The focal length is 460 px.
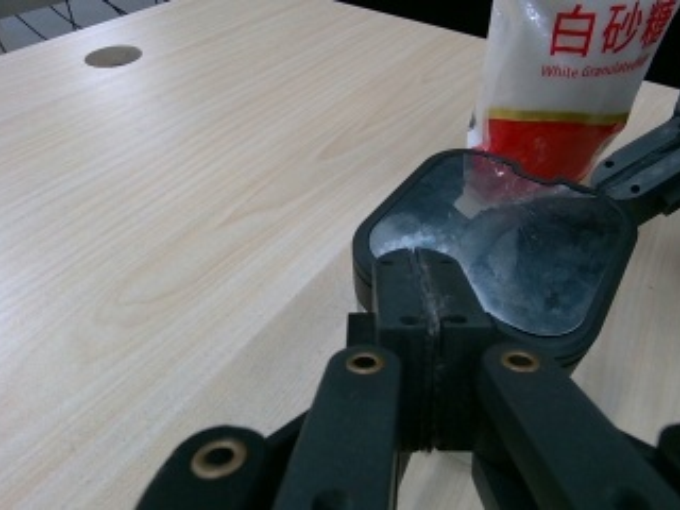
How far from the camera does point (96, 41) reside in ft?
1.512

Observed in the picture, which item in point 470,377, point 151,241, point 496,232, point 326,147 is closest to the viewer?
point 470,377

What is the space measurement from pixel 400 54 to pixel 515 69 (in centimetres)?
25.2

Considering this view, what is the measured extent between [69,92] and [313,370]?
1.081 feet

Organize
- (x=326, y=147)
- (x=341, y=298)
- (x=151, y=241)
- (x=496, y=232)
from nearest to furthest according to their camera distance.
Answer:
(x=496, y=232), (x=341, y=298), (x=151, y=241), (x=326, y=147)

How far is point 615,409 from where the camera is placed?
191 millimetres

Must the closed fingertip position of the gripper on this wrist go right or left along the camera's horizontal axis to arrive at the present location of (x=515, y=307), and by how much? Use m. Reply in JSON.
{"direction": "right", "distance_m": 0.021}

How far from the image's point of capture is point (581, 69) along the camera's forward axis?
213mm

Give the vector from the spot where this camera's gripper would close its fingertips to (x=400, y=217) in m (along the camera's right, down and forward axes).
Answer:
(0.000, -0.019, 0.028)

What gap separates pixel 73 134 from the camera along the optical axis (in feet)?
1.129

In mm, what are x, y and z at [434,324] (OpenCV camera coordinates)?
(16, 12, 78)

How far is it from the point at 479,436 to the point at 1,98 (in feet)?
1.458

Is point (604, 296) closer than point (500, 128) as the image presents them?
Yes

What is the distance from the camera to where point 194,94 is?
38.6 cm

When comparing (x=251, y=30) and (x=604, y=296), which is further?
(x=251, y=30)

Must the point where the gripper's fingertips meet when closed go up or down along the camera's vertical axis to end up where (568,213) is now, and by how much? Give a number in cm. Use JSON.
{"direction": "up", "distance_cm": 2.1}

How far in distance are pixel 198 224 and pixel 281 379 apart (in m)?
0.116

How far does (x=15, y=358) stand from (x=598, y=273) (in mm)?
236

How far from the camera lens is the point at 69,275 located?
9.80 inches

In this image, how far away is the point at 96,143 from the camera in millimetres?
336

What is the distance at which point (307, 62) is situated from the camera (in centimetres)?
43.2

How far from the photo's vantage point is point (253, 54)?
0.445m

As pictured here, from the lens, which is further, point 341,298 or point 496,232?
point 341,298

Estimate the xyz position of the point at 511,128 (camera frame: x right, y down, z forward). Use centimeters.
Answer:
(9.2, -6.8, 24.1)

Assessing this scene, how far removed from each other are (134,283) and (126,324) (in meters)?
0.025

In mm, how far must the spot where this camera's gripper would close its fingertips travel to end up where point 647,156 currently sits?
122

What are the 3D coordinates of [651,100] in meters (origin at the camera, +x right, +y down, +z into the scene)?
(0.278, -0.138, 0.388)
